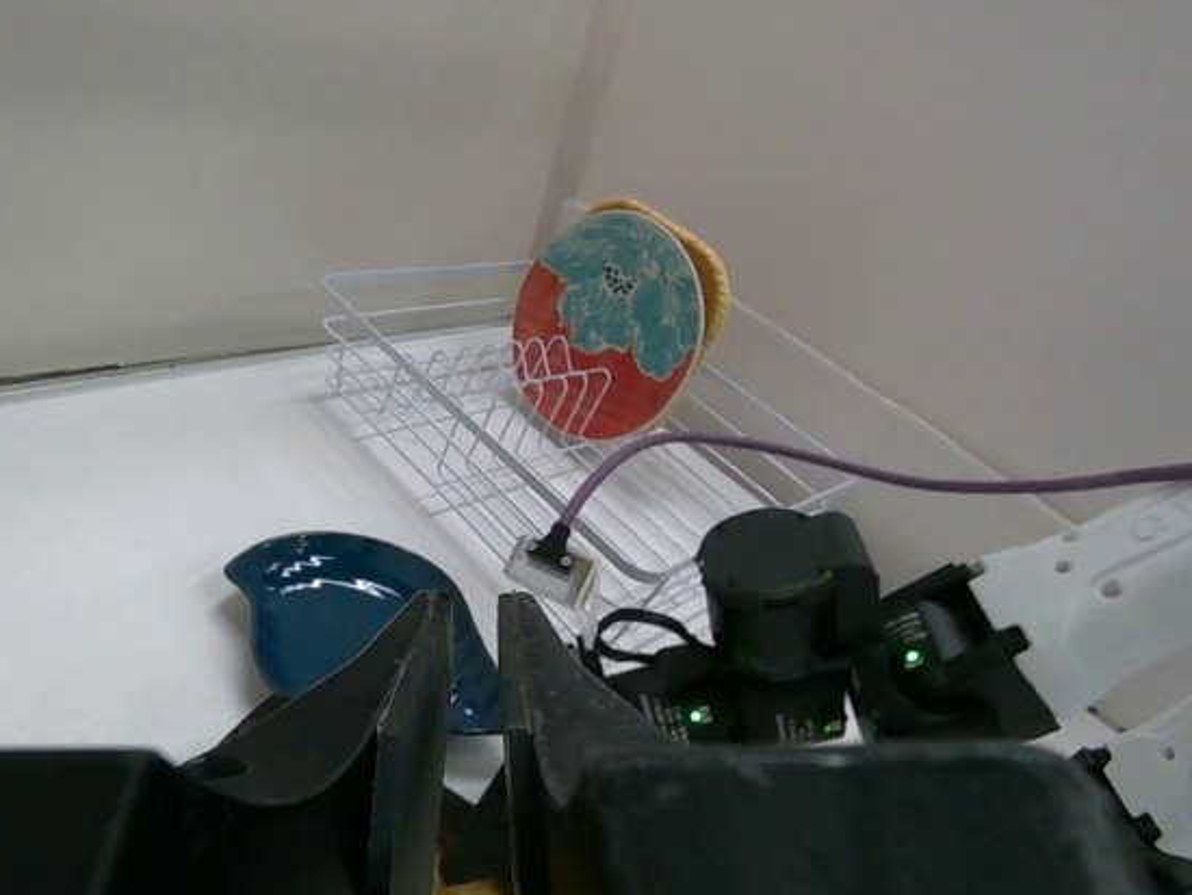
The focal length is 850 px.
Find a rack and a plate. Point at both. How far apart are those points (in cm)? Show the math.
Rack: at (486, 477), depth ~ 76.1 cm
Plate: at (612, 306), depth ~ 80.4 cm
Offset in the image plane ~ 20.2 cm
Depth offset = 80.4 - 76.1 = 4.3 cm
Total distance = sqrt(offset in the image plane**2 + depth offset**2) = sqrt(20.2**2 + 4.3**2) = 20.7 cm
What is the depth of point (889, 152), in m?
0.75
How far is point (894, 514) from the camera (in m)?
0.83
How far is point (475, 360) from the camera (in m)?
0.94
